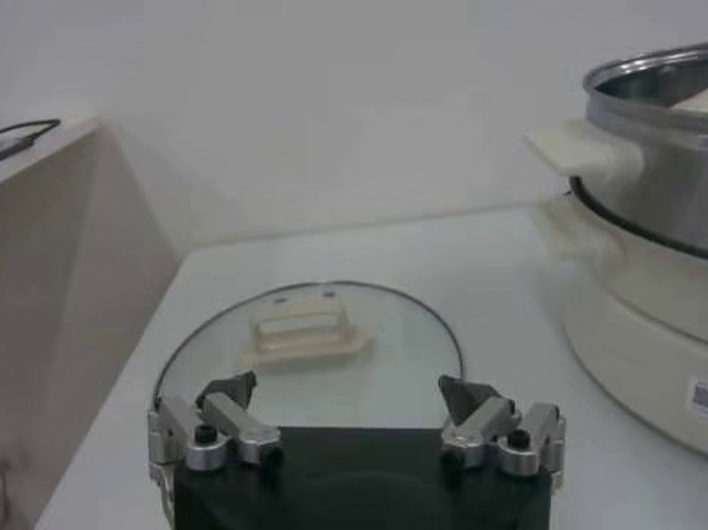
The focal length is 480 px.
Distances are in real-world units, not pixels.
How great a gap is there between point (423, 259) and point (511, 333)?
0.160 m

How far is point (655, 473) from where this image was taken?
31.5 cm

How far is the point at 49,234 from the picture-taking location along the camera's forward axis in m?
0.675

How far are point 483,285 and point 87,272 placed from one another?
1.904 ft

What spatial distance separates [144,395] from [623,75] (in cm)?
48.8

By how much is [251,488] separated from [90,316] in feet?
2.386

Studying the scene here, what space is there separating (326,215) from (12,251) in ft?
1.571

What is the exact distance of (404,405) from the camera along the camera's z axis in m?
0.387

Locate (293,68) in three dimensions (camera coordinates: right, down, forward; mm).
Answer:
(-75, -242, 582)

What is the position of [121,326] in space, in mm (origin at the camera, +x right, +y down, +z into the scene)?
(-378, 99, 751)

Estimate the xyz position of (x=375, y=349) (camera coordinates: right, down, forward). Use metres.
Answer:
(0.019, 0.079, 0.446)

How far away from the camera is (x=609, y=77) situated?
1.218 ft

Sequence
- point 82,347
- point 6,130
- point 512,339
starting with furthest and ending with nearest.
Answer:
point 82,347 > point 6,130 > point 512,339

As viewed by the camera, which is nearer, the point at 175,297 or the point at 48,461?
the point at 175,297

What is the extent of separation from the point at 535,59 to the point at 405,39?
16.0 cm

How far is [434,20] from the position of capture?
0.561 m

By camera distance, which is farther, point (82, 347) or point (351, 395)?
point (82, 347)

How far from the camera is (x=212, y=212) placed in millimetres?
667

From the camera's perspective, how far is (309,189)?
0.653m

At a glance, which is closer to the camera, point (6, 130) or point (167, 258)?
point (6, 130)

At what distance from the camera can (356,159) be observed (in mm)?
635

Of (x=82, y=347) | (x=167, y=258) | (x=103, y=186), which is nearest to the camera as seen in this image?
(x=103, y=186)

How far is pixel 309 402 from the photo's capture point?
15.70 inches
